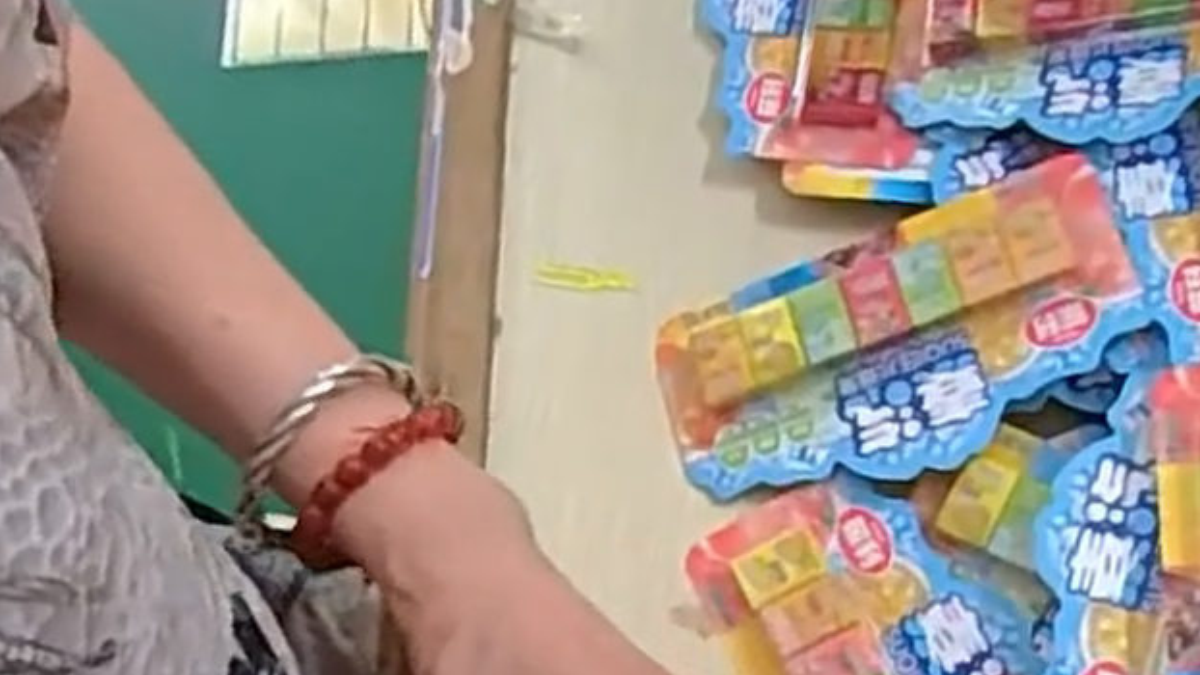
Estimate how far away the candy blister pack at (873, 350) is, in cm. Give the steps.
Endpoints: (678, 454), (1129, 259)
True size ≈ 14.9 cm
Size in the image = √((1129 − 678)² + (454 − 259)²) = 491 px
Focal length ≈ 1370 px
Depth = focal length × true size ÷ size in the image = 1370 × 14.9 ÷ 491 = 41.6 cm
